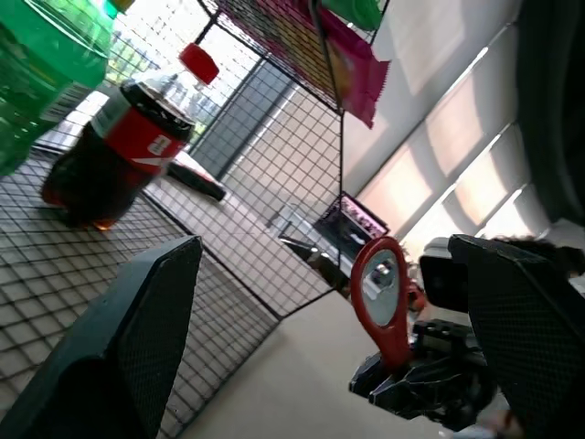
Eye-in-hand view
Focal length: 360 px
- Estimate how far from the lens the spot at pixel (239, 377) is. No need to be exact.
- About 24 cm from the camera.
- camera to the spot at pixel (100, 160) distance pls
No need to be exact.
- The depth is 25 cm.
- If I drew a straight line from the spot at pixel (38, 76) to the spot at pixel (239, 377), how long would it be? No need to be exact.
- It's about 21 cm.
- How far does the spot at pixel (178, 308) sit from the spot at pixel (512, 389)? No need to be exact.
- 7 cm or so.
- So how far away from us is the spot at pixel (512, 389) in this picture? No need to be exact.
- Looks like 7 cm.
